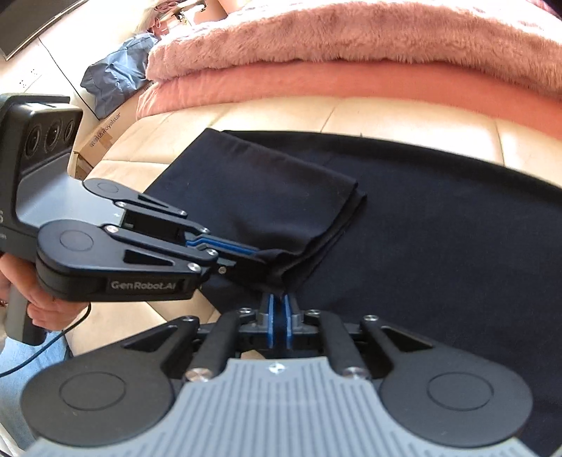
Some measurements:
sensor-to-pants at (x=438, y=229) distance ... 6.5 inches
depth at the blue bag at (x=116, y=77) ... 36.3 inches
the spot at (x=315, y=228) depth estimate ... 7.4 inches
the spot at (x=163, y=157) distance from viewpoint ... 14.4 inches
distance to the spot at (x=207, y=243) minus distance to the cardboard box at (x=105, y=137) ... -33.3 inches
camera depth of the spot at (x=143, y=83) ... 41.5 inches
